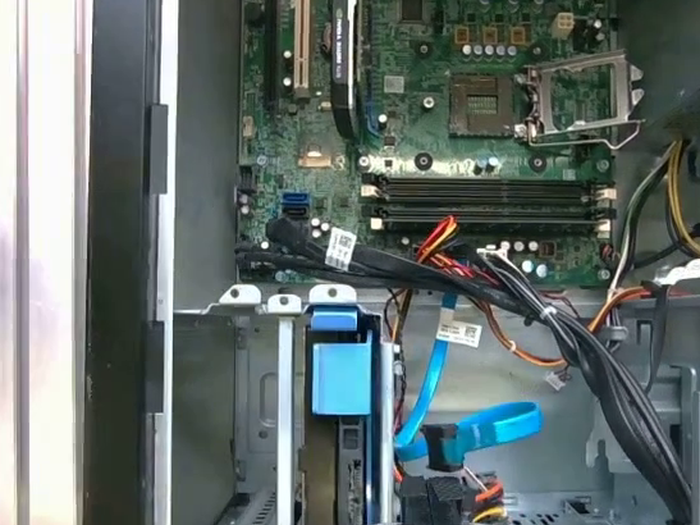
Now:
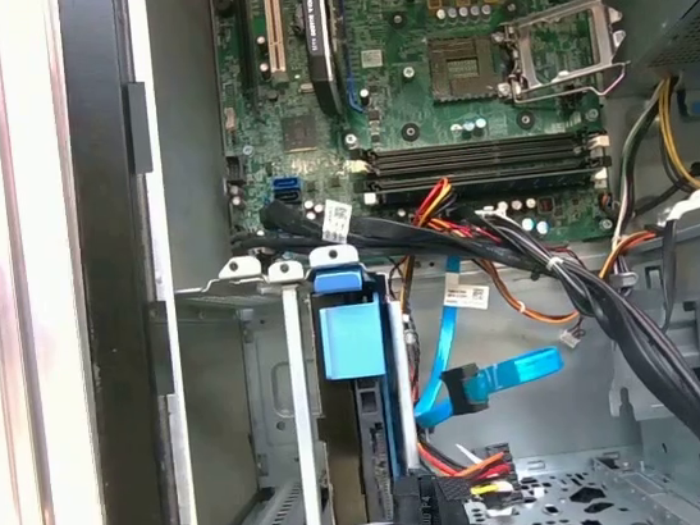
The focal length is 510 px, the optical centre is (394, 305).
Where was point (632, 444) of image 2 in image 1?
[605, 490]
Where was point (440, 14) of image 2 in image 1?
[466, 49]
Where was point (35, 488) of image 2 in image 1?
[13, 467]
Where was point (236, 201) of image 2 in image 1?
[244, 210]
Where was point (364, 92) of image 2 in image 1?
[382, 118]
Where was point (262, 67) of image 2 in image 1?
[286, 81]
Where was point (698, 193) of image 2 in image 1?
[695, 263]
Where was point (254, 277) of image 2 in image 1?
[253, 304]
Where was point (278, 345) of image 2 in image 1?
[269, 356]
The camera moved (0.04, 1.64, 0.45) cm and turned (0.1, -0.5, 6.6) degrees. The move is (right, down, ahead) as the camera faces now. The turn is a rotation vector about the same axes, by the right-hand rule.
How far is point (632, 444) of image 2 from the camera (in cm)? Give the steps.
Same point in image 1: (605, 490)
Lens distortion: small
Without the rotation = (605, 490) rotated by (-0.1, 0.5, -6.6) degrees = (630, 466)
Parallax in y = 466 - 444 = 22 px
Pixels from centre = 466 - 305 = 161 px
Depth = (focal length * move down - pixels from centre * move ahead) / parallax = (510 * 1.64 - 161 * 0.45) / 22 = (836.4 - 72.45) / 22 = 763.95 / 22 = 34.7 cm
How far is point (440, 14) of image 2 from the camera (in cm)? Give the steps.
Same point in image 1: (466, 49)
Lens distortion: small
Without the rotation = (466, 49) rotated by (-0.1, 0.5, -6.6) degrees = (441, 43)
Parallax in y = 43 - 14 = 29 px
Pixels from centre = 43 - 305 = -262 px
Depth = (focal length * move down - pixels from centre * move ahead) / parallax = (510 * 1.64 - (-262) * 0.45) / 29 = (836.4 - (-117.9)) / 29 = 954.3 / 29 = 32.9 cm
